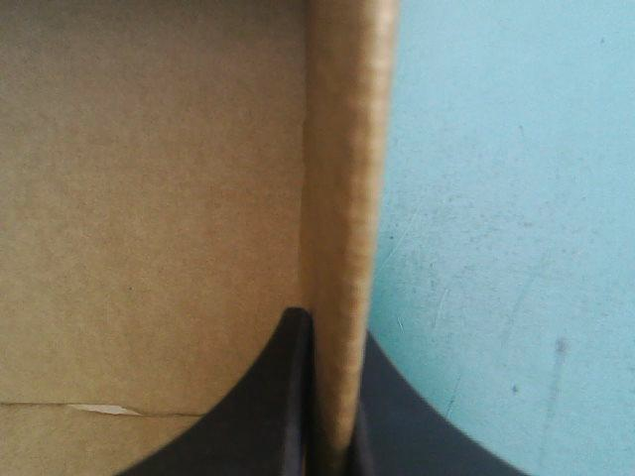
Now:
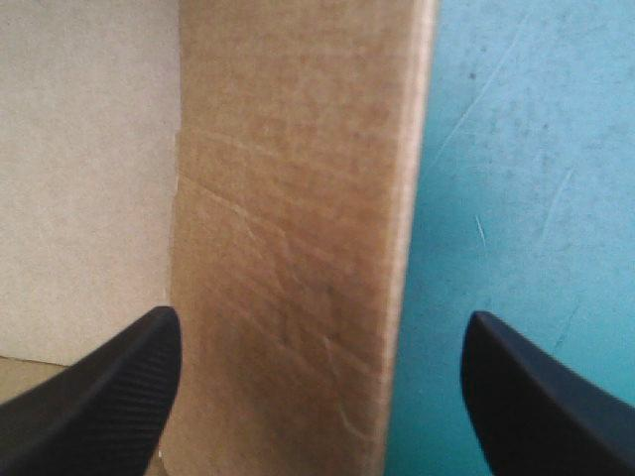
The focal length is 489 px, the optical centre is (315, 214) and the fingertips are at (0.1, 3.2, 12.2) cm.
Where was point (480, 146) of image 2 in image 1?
[397, 274]
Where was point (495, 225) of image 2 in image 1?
[408, 320]
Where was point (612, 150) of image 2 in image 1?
[468, 278]
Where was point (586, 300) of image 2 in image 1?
[465, 371]
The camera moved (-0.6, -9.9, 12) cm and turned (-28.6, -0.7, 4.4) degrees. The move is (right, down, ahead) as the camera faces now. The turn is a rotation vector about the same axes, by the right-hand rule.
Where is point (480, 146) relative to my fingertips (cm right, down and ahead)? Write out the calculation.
In image 1: (397, 274)
Lens distortion: small
Corrected for the turn = (397, 274) rotated by (28.6, 0.7, -4.4) degrees = (404, 13)
Parallax in y = 13 - 146 = -133 px
Pixels from centre = 13 - 214 = -201 px
Depth = (focal length * move down - pixels from centre * move ahead) / parallax = (489 * (-9.9) - (-201) * 12) / (-133) = (-4841.1 - (-2412)) / (-133) = -2429.1 / (-133) = 18.3 cm
Right of the camera = (x - centre x) * depth / focal length = (480 - 315) * 18.3 / 489 = 6.2 cm
Down from the camera = (y - centre y) * depth / focal length = (146 - 214) * 18.3 / 489 = -2.5 cm
Offset = (right, down, depth) - fingertips = (6.2, -2.5, 18.3) - (0.1, 3.2, 12.2) = (6.1, -5.7, 6.1) cm
Would closing now pinch that exact spot? no
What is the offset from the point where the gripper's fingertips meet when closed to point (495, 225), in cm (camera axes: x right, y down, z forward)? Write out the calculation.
In image 1: (408, 320)
Lens distortion: small
Corrected for the turn = (408, 320) rotated by (28.6, 0.7, -4.4) degrees = (415, 62)
Parallax in y = 62 - 225 = -163 px
Pixels from centre = 62 - 214 = -152 px
Depth = (focal length * move down - pixels from centre * move ahead) / parallax = (489 * (-9.9) - (-152) * 12) / (-163) = (-4841.1 - (-1824)) / (-163) = -3017.1 / (-163) = 18.5 cm
Right of the camera = (x - centre x) * depth / focal length = (495 - 315) * 18.5 / 489 = 6.8 cm
Down from the camera = (y - centre y) * depth / focal length = (225 - 214) * 18.5 / 489 = 0.4 cm
Offset = (right, down, depth) - fingertips = (6.8, 0.4, 18.5) - (0.1, 3.2, 12.2) = (6.7, -2.8, 6.3) cm
Would closing now pinch that exact spot? no
